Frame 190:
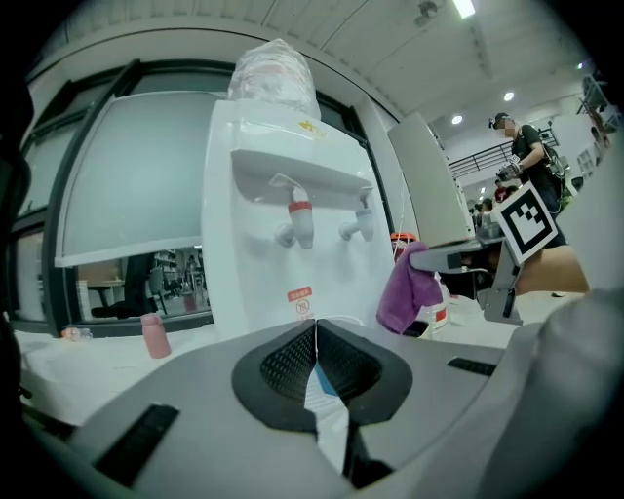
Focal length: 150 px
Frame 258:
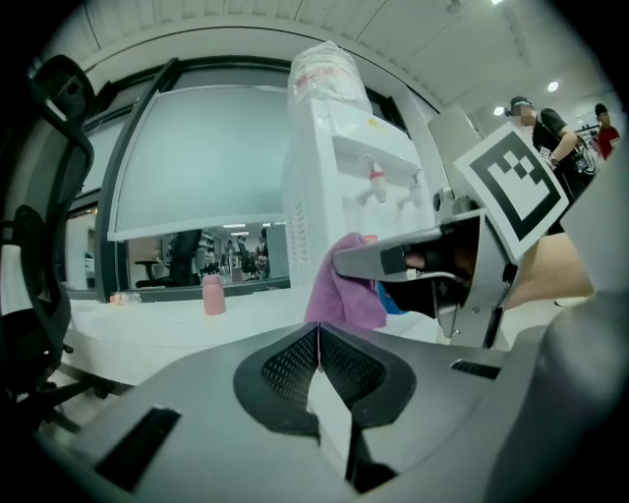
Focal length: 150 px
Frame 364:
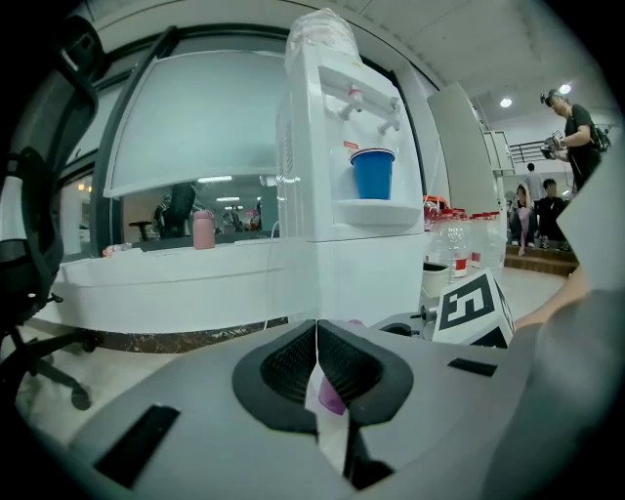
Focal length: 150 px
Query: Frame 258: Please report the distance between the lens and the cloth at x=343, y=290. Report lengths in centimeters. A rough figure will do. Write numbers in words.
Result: Fifteen centimetres.
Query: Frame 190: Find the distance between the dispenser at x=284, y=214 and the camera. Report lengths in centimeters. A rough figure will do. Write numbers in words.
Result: Nineteen centimetres.
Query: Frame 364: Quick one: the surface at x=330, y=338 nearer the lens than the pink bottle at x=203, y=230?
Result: Yep.
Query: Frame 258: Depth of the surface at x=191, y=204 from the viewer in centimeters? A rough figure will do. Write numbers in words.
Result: Sixty-six centimetres.
